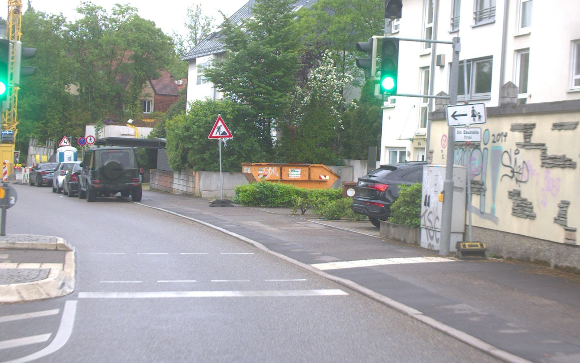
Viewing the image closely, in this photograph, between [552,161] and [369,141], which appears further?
[369,141]

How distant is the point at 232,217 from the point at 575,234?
49.2 feet

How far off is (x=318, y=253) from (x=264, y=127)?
2578cm

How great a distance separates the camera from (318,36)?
4941 cm

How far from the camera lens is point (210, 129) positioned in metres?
40.3

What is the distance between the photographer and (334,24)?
165 feet

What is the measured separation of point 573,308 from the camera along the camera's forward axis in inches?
425

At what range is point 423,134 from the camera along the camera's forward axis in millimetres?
36849

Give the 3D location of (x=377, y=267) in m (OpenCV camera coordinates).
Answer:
(1.31, 1.29, 15.07)

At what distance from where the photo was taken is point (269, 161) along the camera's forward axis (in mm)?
42267

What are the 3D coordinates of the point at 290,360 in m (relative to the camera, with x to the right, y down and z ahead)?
(0.02, 1.43, 8.15)

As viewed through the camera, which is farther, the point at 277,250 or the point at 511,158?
the point at 277,250

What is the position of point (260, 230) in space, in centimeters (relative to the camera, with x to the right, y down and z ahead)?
(-60, 116, 2297)

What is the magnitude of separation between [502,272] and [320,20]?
37.0 meters

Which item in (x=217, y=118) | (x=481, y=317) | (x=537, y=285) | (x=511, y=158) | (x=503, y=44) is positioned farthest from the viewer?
(x=217, y=118)

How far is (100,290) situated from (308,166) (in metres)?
26.7

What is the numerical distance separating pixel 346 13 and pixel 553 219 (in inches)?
1484

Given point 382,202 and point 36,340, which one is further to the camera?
point 382,202

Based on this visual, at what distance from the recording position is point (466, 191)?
17.0 meters

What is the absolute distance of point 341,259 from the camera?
16248mm

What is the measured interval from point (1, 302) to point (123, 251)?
6.81 m

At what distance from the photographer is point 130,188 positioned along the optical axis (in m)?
37.9

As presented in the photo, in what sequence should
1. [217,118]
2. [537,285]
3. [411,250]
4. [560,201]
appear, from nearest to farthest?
[537,285]
[560,201]
[411,250]
[217,118]
